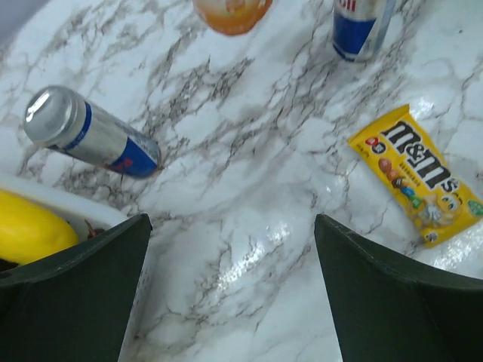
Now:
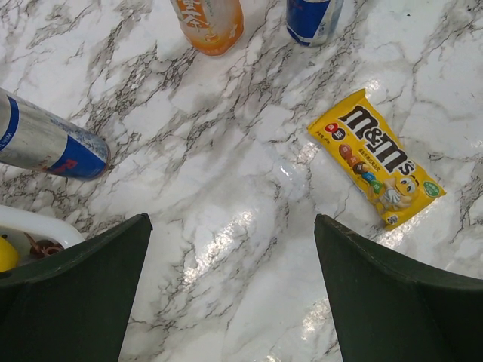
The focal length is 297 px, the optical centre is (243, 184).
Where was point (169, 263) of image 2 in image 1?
[206, 261]
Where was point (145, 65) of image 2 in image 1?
[198, 78]
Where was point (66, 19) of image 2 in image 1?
[133, 36]
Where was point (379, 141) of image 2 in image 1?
[421, 156]
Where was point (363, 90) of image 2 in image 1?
[407, 105]
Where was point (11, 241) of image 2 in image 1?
[73, 227]
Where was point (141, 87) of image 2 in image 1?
[193, 97]
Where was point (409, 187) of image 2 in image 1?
[451, 204]
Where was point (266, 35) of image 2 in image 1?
[312, 51]
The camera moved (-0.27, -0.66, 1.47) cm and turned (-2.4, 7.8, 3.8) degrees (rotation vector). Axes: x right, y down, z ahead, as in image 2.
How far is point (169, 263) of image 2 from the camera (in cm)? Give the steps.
Same point in image 1: (206, 261)
Lens distortion: small
With the camera's turn undone = (206, 261) rotated by (2.4, -7.8, -3.8) degrees = (170, 253)
Disparity in y = 253 - 263 = -10 px
Pixels from centre = 253 - 184 = 69 px
Depth = (focal length * move down - pixels from centre * move ahead) / disparity = (297 * (-0.66) - 69 * 1.47) / (-10) = (-196.02 - 101.43) / (-10) = -297.45 / (-10) = 29.7 cm
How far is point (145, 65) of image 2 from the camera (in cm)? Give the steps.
Same point in image 1: (198, 78)
Lens distortion: small
With the camera's turn undone = (198, 78) rotated by (2.4, -7.8, -3.8) degrees = (147, 65)
Disparity in x = 147 - 145 = 2 px, too small to triangulate
Depth by eye ~ 33.0 cm
